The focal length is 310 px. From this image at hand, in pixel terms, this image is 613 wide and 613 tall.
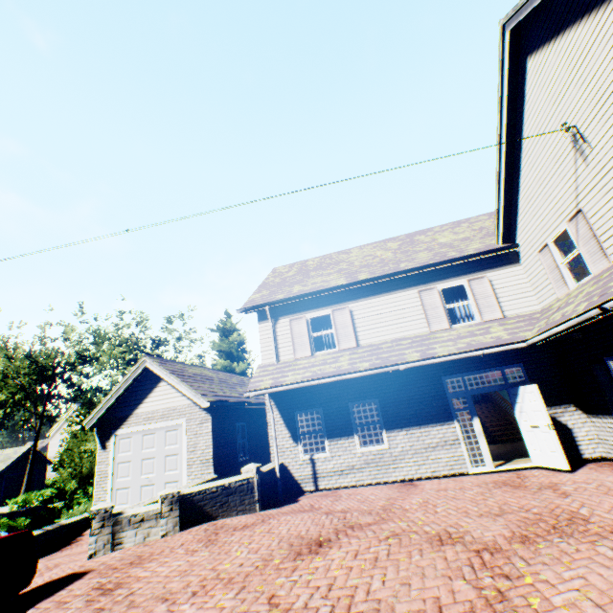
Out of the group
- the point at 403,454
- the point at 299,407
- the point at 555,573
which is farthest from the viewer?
the point at 299,407

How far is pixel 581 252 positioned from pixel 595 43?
441 cm

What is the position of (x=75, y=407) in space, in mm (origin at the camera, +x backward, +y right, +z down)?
(-53031, -40022, 17484)

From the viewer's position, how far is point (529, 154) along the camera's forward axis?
355 inches

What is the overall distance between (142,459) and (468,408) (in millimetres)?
12327

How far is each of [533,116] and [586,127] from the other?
6.85ft

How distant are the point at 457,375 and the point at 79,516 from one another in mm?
14453

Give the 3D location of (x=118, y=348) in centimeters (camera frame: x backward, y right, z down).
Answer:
(-3123, -1918, 425)

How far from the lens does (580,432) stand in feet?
29.7

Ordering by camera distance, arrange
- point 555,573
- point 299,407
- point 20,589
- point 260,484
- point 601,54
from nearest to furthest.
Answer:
point 555,573
point 20,589
point 601,54
point 260,484
point 299,407

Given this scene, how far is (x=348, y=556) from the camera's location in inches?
185

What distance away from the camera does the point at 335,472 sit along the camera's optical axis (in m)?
10.3

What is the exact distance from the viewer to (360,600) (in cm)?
350

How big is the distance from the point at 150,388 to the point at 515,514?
12797 mm

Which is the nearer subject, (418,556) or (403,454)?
(418,556)

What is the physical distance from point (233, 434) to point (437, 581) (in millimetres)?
10952

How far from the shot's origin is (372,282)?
11711 millimetres

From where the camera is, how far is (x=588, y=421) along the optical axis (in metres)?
9.07

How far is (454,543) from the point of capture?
4738 millimetres

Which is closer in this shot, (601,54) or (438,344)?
(601,54)

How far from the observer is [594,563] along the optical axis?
371 centimetres

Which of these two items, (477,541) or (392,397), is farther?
(392,397)

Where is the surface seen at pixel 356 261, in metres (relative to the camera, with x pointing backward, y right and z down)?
(-14.99, 2.46, -2.23)
